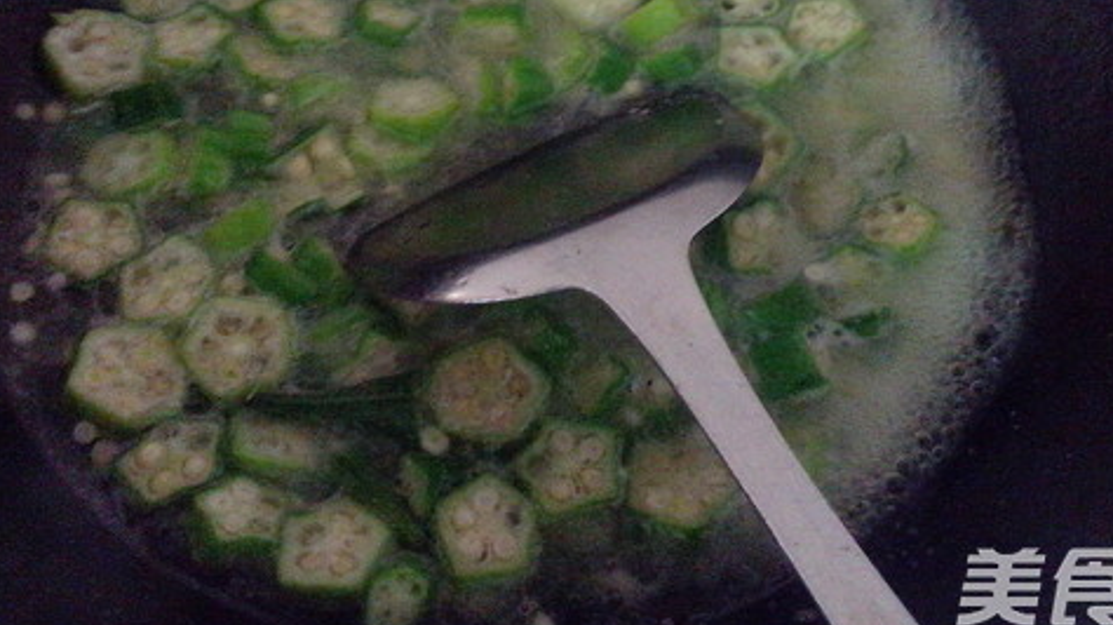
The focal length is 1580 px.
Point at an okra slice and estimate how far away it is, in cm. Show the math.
Location: (487, 393)
Endpoints: (423, 391), (548, 393)
Size in the image = sqrt((548 - 423)^2 + (393 - 391)^2) = 125 px
Physical size ≈ 2.1 cm
Distance from the camera = focal length * physical size / size in the image = 1580 * 2.1 / 125 = 26.5 cm
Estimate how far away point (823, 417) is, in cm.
26.6
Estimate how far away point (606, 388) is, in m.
0.268
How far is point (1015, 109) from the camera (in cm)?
28.6
